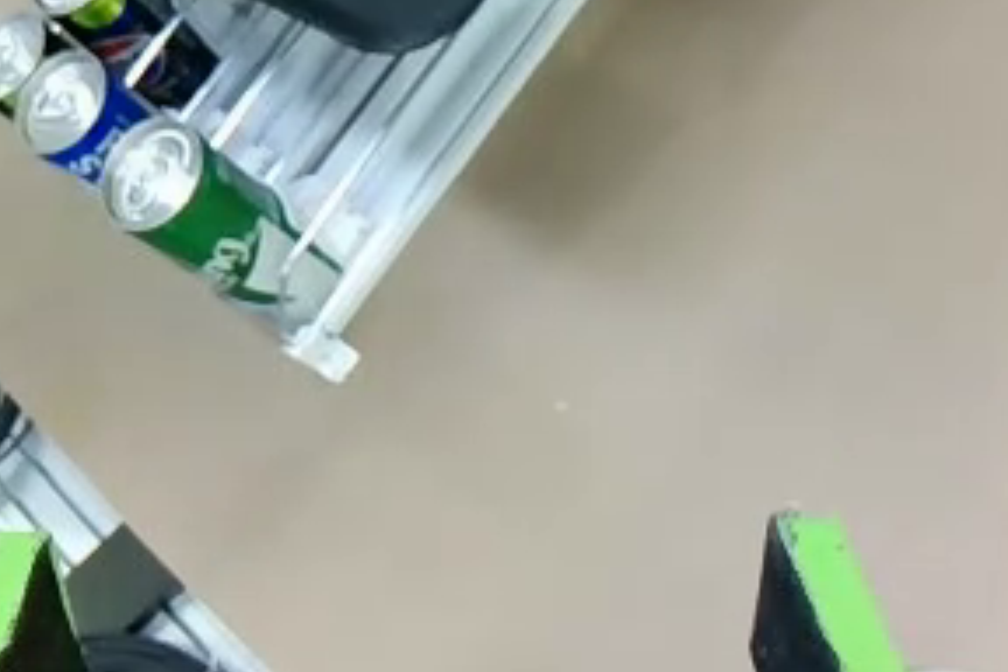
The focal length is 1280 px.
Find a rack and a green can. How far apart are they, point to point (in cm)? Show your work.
Rack: at (358, 134), depth ≈ 65.4 cm
Green can: at (180, 197), depth ≈ 50.9 cm
Gap across the image ≈ 6.9 cm
Depth gap = 65.4 − 50.9 = 14.5 cm
Distance = √(gap across the image² + depth gap²) = √(6.9² + 14.5²) = 16.1 cm
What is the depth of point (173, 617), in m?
0.746
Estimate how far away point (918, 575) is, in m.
0.470
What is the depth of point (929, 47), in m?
0.560
